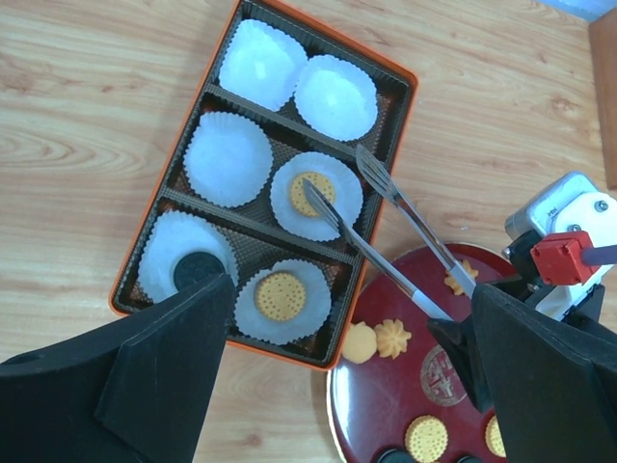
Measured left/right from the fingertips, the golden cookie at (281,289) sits 0.072 metres to the left.
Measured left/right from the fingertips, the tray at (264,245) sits 0.090 metres to the left.
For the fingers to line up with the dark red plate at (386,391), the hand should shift 0.035 metres to the right.
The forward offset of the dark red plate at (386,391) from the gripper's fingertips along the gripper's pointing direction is 0.078 metres.
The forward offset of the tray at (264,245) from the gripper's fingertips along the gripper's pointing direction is 0.175 metres.
